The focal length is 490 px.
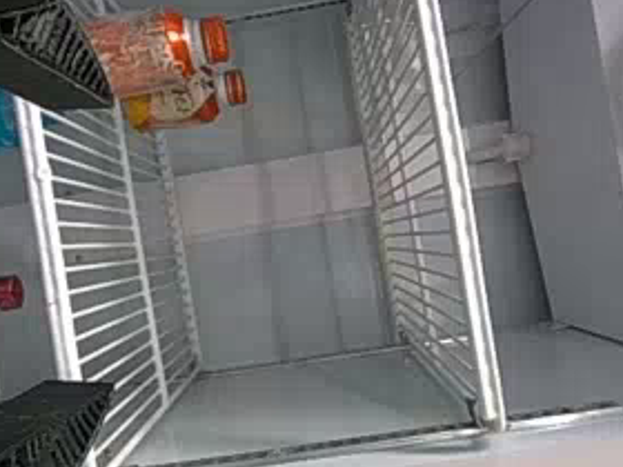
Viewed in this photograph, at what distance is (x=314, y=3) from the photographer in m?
0.64

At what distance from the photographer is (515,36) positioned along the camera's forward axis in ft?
2.02

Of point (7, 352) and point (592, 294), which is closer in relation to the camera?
point (592, 294)

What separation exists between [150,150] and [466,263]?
0.48 meters

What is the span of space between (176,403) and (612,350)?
18.02 inches

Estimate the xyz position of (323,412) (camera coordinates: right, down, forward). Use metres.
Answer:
(0.010, 0.163, 0.437)

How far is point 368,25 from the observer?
54.8cm

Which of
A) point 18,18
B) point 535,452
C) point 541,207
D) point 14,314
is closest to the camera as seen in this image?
point 18,18

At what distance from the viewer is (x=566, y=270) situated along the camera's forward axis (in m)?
0.59

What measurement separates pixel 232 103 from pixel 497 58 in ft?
1.23

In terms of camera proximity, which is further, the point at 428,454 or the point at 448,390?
the point at 448,390

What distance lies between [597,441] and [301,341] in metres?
0.41

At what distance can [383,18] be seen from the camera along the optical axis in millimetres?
461

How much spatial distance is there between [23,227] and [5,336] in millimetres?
163

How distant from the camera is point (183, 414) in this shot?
1.596 feet

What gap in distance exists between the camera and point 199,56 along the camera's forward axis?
408 millimetres

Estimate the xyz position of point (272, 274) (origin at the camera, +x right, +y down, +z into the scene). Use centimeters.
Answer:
(-5.6, 5.8, 67.6)

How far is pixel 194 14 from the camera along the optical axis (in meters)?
0.61

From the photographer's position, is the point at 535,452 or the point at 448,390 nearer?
the point at 535,452

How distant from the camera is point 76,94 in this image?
16.4 cm

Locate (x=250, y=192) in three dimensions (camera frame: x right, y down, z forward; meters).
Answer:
(-0.085, -0.056, 0.659)

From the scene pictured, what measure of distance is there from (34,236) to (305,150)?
15.62 inches

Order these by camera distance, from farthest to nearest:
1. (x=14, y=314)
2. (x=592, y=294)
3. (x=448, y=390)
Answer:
(x=14, y=314) → (x=592, y=294) → (x=448, y=390)
